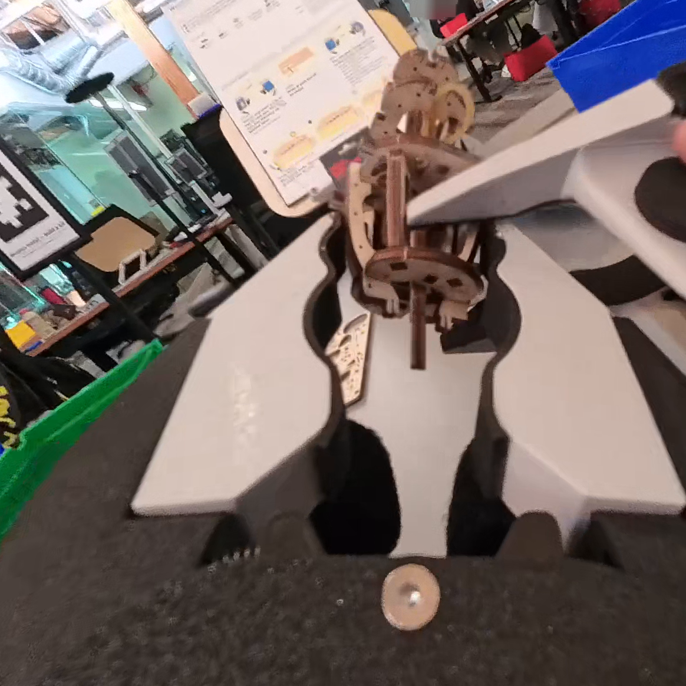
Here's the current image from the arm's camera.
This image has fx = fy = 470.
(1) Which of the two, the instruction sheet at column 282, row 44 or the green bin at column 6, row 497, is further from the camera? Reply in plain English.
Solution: I think the instruction sheet.
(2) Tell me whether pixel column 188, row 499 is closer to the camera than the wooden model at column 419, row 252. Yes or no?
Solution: Yes
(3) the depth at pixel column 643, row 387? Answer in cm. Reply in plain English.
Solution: Pixel column 643, row 387 sits about 7 cm away.
